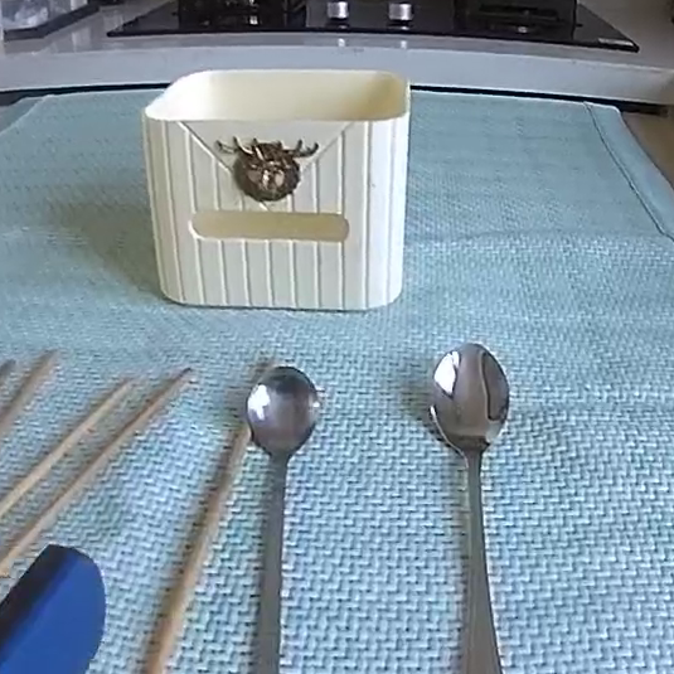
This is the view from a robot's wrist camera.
[request] Looking at this photo, what's the depth of the large spoon @ (470, 391) (millimetres)? Number only.
[reply] 391
[request] Check whether the width of the cream utensil holder is under 200 mm. (Y/N)
[reply] Y
[request] Depth reading at the cream utensil holder (millimetres)? Number only.
[reply] 438
